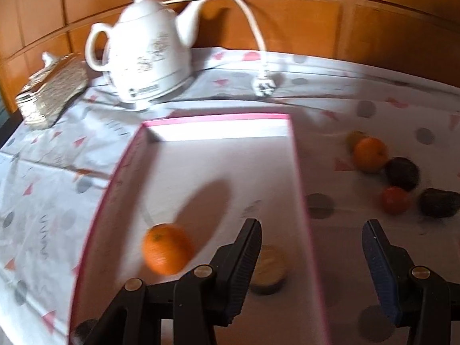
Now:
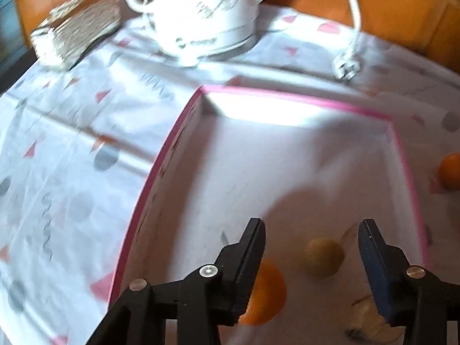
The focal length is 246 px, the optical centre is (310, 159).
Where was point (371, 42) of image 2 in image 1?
[290, 59]
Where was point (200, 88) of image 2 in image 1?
[144, 124]
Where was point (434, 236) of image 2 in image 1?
[340, 206]
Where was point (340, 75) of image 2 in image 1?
[259, 93]
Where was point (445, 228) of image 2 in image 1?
[354, 197]
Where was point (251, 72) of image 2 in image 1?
[186, 106]
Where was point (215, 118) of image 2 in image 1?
[158, 143]
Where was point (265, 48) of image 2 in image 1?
[199, 85]
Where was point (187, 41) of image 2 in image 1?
[137, 90]
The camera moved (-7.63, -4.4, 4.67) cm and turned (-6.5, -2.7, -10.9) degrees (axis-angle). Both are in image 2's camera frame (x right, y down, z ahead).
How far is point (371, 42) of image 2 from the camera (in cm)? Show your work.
In image 1: (290, 59)
Lens distortion: too large to triangulate
Depth ~ 36.2 cm
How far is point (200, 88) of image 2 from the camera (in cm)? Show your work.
In image 1: (144, 124)
Lens distortion: too large to triangulate
Depth ~ 20.4 cm
